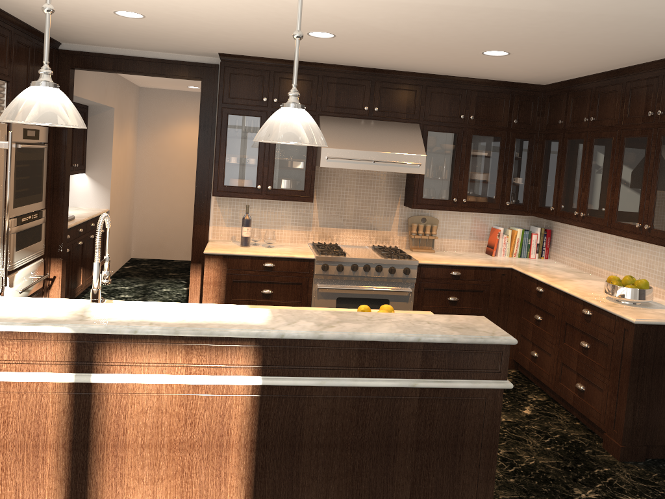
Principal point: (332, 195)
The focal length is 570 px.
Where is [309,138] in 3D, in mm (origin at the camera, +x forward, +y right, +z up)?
(2307, -93, 230)

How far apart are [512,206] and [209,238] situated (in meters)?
2.90

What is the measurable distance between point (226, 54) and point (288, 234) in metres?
1.75

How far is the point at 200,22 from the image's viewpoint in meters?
3.82

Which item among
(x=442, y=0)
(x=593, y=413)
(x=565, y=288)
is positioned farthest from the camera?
(x=565, y=288)

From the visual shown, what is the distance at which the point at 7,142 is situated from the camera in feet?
13.4

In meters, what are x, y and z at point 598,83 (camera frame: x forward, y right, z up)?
(4.61, 2.14, 0.90)

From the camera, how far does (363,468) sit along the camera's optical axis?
2300 millimetres

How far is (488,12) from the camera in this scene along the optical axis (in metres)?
3.05

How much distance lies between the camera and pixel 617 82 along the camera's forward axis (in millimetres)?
4375

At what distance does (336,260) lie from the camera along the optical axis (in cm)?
490

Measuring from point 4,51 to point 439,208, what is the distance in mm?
3757

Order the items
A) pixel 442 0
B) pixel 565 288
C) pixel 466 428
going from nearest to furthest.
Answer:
pixel 466 428 < pixel 442 0 < pixel 565 288

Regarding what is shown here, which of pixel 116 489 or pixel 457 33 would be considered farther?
pixel 457 33

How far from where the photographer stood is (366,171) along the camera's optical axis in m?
5.57

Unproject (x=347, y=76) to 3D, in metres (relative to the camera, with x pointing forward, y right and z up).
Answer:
(5.17, 0.13, 1.07)

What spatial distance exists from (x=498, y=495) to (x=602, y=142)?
276 centimetres

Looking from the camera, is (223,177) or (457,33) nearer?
(457,33)

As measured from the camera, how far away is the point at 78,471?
7.02 ft

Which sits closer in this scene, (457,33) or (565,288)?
(457,33)

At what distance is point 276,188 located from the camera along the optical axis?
5163 mm

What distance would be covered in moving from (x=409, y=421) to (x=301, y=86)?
344 cm

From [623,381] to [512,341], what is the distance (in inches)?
71.2
